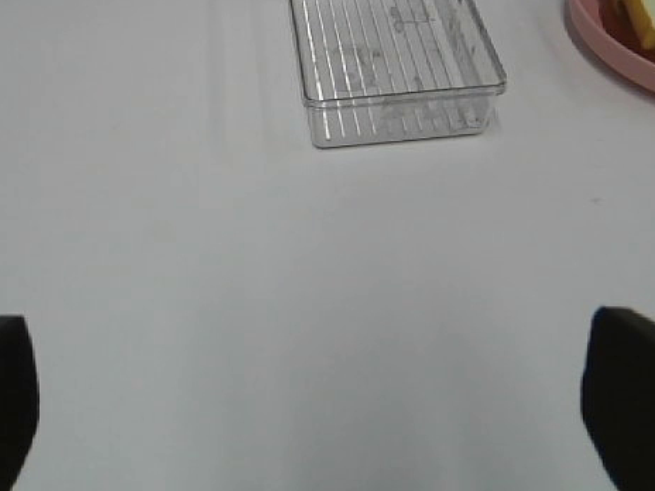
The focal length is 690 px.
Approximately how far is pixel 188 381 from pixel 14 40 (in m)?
0.33

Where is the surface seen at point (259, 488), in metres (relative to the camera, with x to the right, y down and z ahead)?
(-0.033, 0.115, 0.347)

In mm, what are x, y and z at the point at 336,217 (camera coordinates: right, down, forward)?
(6, -17, 441)

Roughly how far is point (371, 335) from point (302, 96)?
18.8 centimetres

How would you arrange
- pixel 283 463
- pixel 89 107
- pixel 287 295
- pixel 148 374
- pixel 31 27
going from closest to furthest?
pixel 283 463, pixel 148 374, pixel 287 295, pixel 89 107, pixel 31 27

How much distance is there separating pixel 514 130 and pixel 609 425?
39.5 cm

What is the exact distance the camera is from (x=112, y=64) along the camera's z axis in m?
0.52

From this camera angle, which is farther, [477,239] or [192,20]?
[192,20]

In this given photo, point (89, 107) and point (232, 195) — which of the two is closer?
point (232, 195)

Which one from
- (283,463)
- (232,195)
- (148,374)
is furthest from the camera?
(232,195)

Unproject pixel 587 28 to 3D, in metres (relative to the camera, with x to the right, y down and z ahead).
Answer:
(0.197, -0.164, 0.522)

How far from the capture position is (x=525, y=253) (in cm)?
42.8

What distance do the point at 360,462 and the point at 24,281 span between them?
0.718ft

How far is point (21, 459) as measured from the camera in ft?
0.39

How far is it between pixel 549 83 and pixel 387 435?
0.30 metres

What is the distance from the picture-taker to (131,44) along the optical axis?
53.6 cm

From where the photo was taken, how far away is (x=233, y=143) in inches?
18.80

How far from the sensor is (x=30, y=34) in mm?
540

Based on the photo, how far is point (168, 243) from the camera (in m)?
0.43

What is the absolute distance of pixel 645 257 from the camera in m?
0.43

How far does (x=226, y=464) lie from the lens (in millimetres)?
353

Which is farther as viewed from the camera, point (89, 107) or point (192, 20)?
point (192, 20)

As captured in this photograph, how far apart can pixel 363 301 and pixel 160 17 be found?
30.8 cm
